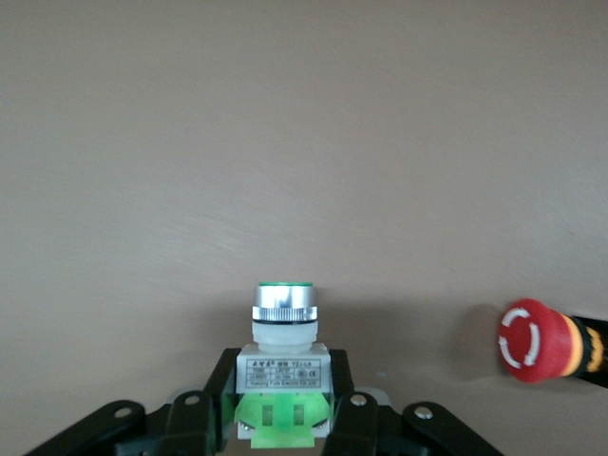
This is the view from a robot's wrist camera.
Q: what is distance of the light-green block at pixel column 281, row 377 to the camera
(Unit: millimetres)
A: It's roughly 135 millimetres from the lens.
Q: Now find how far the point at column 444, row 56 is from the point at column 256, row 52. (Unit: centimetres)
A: About 10.3 centimetres, straight-line.
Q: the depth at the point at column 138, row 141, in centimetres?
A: Somewhere near 18.9 centimetres.
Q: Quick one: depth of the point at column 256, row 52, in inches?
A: I'd estimate 7.8 inches.
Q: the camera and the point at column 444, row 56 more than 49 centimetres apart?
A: no
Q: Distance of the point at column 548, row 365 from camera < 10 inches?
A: yes
